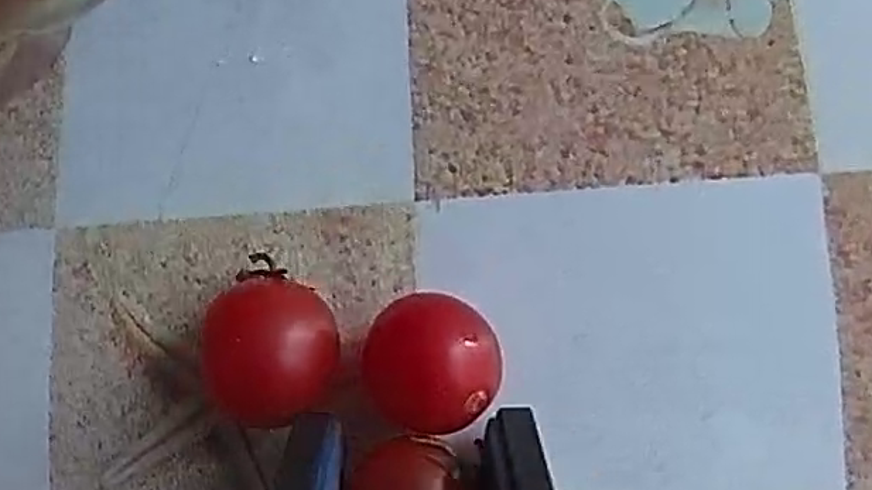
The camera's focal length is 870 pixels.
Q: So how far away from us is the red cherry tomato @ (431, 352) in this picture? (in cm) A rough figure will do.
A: 12 centimetres
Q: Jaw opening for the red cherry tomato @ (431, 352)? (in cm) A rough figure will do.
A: 2 centimetres
